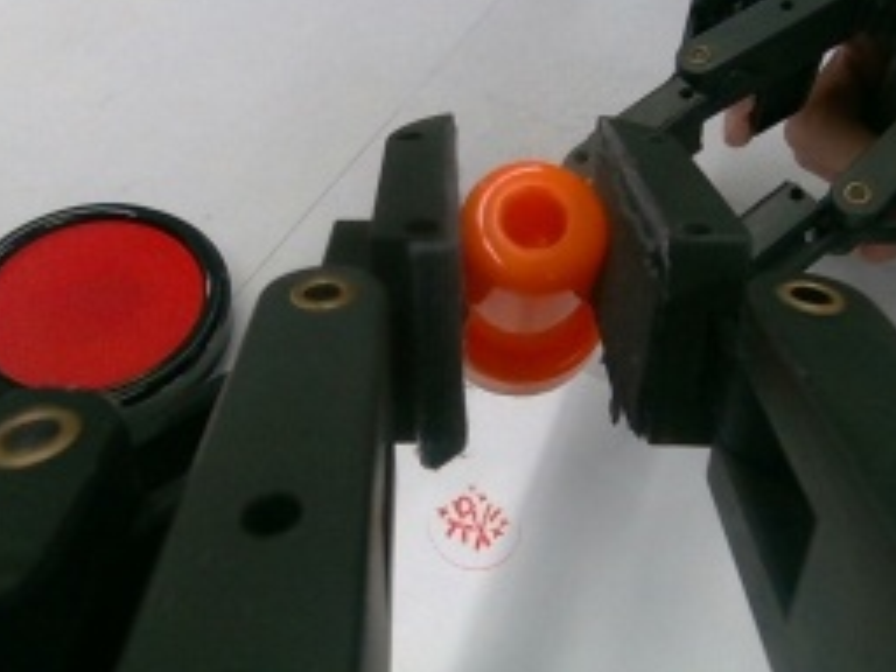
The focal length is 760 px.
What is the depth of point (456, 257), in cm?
7.9
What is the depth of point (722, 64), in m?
0.17
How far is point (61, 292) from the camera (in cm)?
19.9
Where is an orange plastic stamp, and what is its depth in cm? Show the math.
Pixel: (530, 211)
Opposite edges: (535, 162), (535, 390)
Size in pixels = 390 - 162 = 228 px
True size: about 3.1 cm
Distance = focal length * true size / size in pixels = 760 * 3.1 / 228 = 10.3 cm
